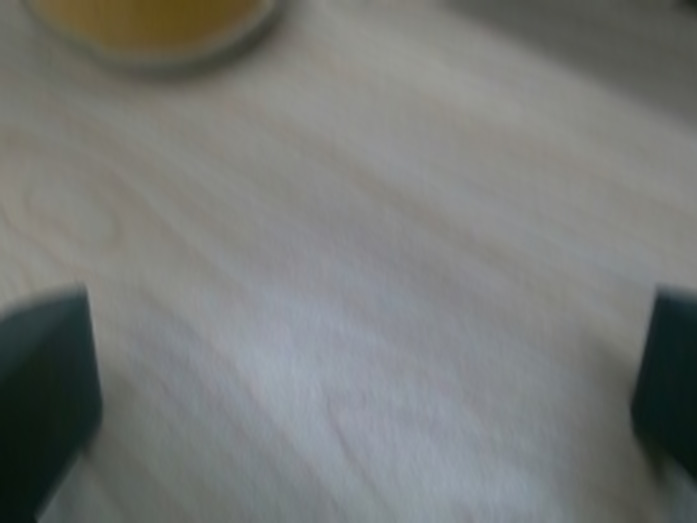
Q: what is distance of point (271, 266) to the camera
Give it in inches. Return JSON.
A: {"answer_in": 4.1}
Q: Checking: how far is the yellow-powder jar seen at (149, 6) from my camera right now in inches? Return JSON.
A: {"answer_in": 4.1}
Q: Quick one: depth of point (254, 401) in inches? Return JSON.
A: {"answer_in": 3.6}
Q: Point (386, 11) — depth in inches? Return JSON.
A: {"answer_in": 5.4}
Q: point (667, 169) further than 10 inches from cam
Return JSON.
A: {"answer": false}
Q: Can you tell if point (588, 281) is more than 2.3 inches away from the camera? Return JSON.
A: {"answer": true}
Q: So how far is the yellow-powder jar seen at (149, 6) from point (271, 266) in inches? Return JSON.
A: {"answer_in": 2.2}
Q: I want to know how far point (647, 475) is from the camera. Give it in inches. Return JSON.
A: {"answer_in": 3.5}
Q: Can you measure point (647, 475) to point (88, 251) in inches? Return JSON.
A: {"answer_in": 4.1}
